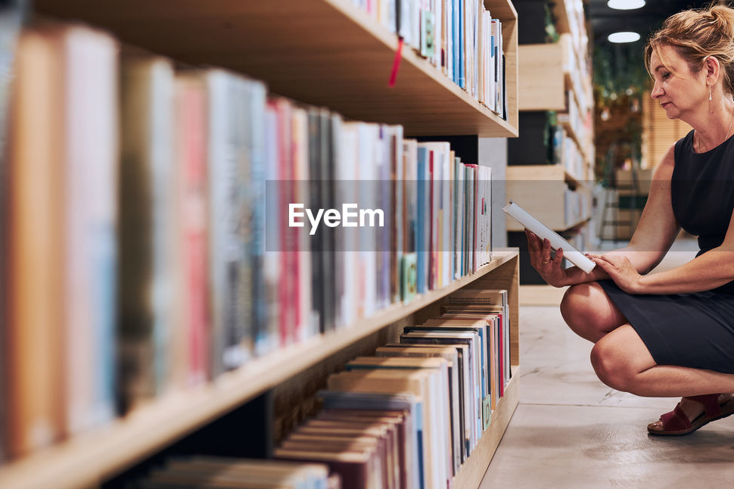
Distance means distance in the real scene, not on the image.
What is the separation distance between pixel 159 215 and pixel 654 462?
1505mm

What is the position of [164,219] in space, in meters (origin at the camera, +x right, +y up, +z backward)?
(-0.14, 0.02, -0.51)

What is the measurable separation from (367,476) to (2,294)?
0.56 metres

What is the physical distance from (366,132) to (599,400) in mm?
1630

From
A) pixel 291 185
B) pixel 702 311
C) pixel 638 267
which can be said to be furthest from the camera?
pixel 638 267

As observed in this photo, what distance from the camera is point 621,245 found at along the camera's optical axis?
31.5 ft

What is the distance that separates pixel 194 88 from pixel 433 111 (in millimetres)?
1050

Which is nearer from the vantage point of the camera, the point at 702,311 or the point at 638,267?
the point at 702,311

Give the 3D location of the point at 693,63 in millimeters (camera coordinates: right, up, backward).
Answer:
(810, 448, -1746)

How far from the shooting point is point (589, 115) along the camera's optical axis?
8327mm

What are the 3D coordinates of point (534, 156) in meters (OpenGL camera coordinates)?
(0.96, 0.51, -4.12)

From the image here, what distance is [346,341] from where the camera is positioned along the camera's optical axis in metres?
0.80

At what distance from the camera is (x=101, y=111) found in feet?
1.51

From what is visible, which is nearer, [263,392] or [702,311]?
[263,392]

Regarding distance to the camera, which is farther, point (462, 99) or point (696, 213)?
point (696, 213)

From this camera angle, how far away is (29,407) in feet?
1.38

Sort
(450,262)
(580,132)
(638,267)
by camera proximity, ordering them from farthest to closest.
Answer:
(580,132) > (638,267) > (450,262)

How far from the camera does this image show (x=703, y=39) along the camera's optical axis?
172cm

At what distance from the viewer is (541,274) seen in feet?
6.20

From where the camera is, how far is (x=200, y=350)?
55 centimetres

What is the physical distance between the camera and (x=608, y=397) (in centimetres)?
222

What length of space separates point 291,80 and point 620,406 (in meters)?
1.49

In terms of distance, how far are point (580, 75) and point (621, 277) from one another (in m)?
4.75
